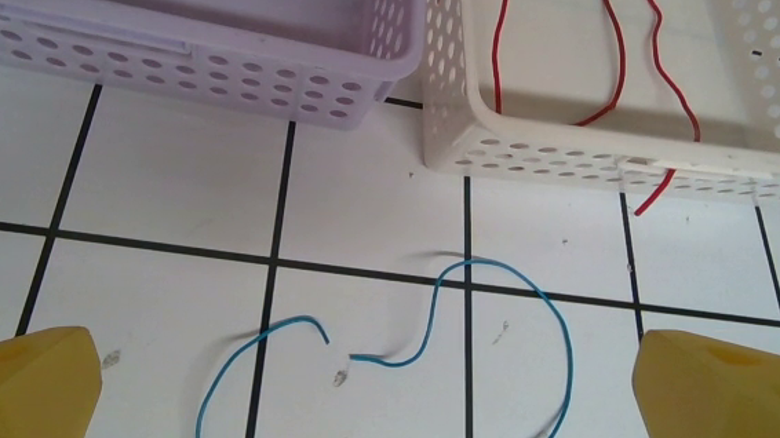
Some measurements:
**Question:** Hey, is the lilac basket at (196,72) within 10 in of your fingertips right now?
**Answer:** yes

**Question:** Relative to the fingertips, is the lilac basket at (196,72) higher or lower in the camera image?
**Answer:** higher

